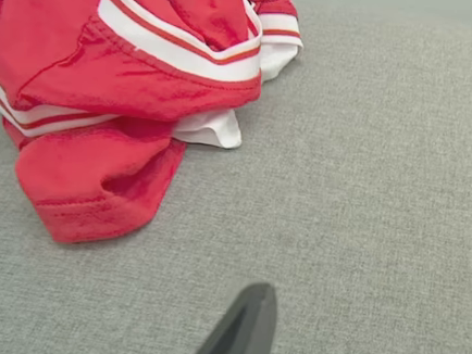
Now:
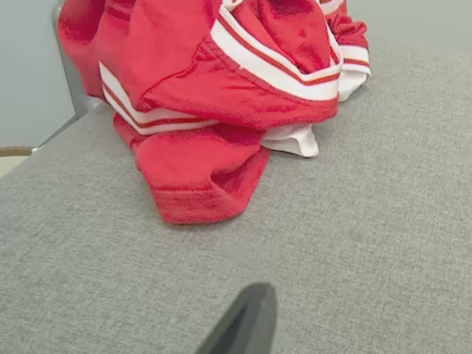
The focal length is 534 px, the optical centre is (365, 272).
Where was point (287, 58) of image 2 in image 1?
[194, 33]
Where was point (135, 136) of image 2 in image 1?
[22, 138]
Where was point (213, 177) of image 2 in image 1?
[106, 184]
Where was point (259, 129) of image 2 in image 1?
[167, 120]
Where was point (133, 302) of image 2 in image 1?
[18, 344]
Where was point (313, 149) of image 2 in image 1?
[236, 138]
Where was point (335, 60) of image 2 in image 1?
[253, 32]
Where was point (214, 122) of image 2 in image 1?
[112, 115]
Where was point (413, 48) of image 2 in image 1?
[354, 12]
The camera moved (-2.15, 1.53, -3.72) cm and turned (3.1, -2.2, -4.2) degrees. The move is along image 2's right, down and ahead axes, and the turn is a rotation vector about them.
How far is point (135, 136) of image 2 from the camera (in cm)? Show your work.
Same point in image 1: (22, 138)
Lens distortion: too large to triangulate
Estimated depth ≈ 31.3 cm
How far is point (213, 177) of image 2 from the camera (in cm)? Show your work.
Same point in image 1: (106, 184)
Lens distortion: small
Corrected for the turn = (106, 184) rotated by (-3.1, 2.2, 4.2) degrees = (139, 197)
Disparity in x = 139 − 213 = -74 px
Pixels from centre = 139 − 365 = -226 px
Depth = (focal length × move right − pixels from centre × move ahead) / disparity = (534 × (-2.15) − (-226) × (-3.72)) / (-74) = (-1148.1 − 840.72) / (-74) = -1988.82 / (-74) = 26.9 cm
